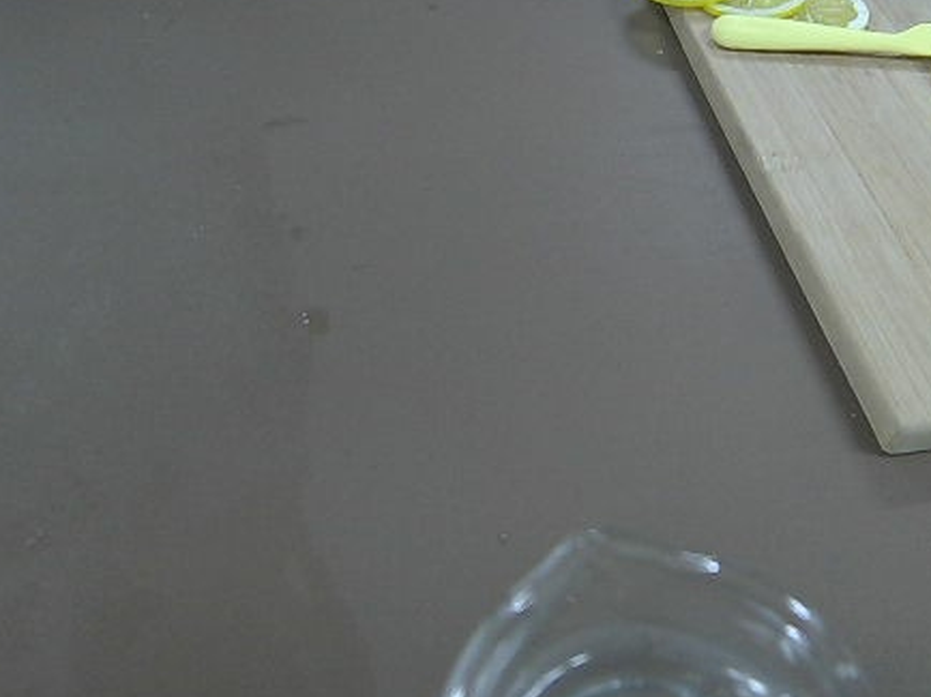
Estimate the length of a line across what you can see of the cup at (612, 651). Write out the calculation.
Physical span: about 11.5 cm
Endpoints: (464, 651), (846, 651)
Span in the image = 846 - 464 = 382 px
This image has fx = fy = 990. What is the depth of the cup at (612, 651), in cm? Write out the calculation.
Distance = focal length * physical span / span in the image = 990 * 11.5 / 382 = 29.8 cm
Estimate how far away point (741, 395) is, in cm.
36.9
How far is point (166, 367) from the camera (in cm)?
36.8
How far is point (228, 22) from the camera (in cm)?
53.3
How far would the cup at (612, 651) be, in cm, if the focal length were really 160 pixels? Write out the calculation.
Distance = focal length * physical span / span in the image = 160 * 11.5 / 382 = 4.8 cm
